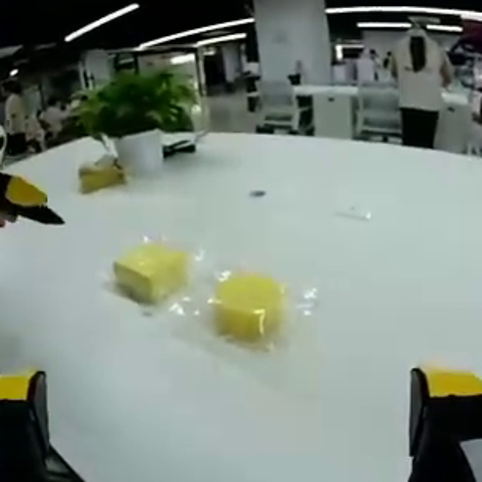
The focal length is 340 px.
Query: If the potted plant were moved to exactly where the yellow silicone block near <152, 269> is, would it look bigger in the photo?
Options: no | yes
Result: yes
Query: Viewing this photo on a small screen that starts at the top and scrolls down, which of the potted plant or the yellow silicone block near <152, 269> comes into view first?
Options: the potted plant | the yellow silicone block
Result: the potted plant
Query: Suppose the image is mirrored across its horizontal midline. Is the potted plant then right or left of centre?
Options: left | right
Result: left
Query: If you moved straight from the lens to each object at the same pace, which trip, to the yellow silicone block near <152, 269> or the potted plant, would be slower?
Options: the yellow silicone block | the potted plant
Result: the potted plant
